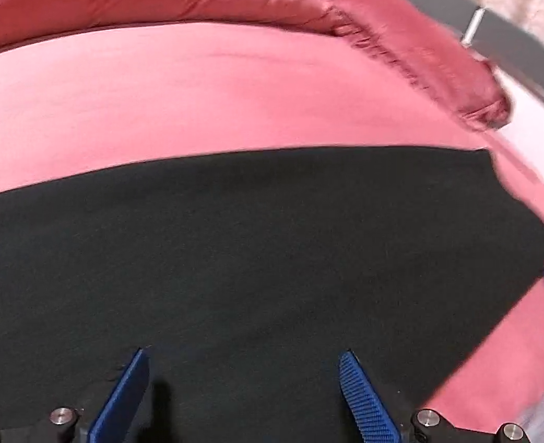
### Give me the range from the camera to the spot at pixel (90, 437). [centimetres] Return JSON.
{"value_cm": 5.4}

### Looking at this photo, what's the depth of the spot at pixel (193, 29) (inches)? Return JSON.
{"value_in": 23.6}

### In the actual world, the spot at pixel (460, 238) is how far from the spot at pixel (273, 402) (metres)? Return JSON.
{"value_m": 0.252}

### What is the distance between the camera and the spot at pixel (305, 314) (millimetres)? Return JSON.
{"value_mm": 174}

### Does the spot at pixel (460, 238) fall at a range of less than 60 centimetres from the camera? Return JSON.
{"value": true}

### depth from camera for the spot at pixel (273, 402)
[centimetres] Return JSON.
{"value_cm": 13.1}

